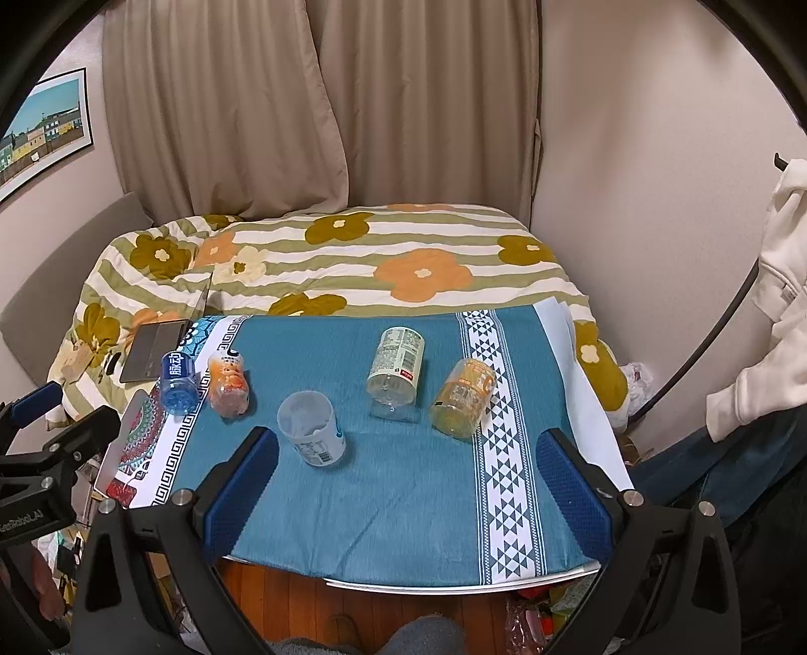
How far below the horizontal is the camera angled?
42°
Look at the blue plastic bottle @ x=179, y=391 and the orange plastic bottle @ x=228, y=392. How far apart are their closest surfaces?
3 cm
